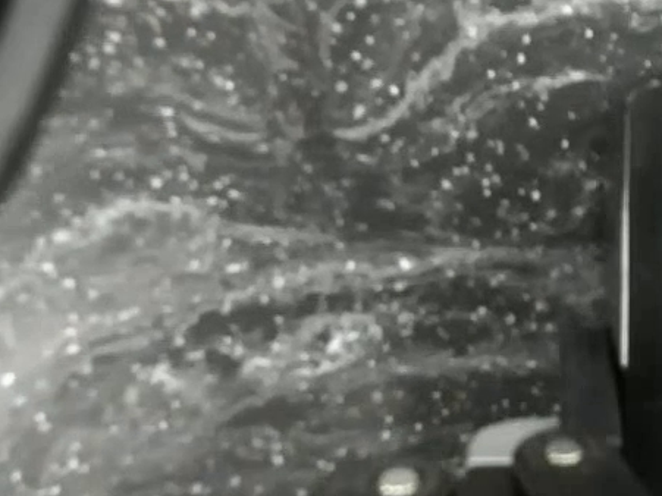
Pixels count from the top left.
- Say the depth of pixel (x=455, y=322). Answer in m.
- 0.174m or so.
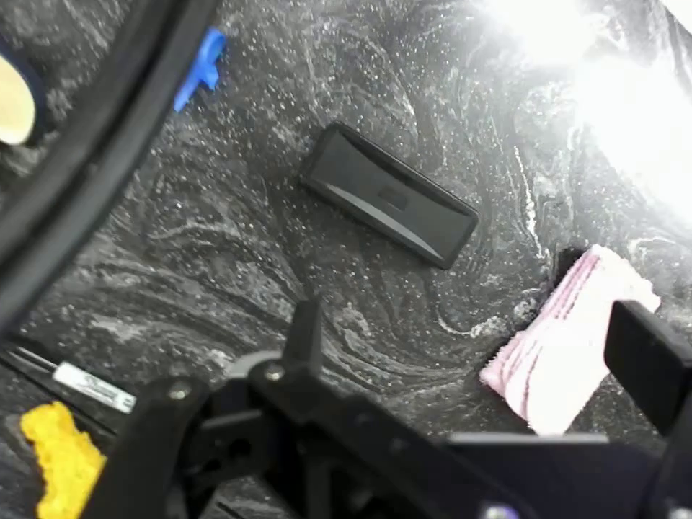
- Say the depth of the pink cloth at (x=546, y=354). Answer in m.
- 0.390m or so.
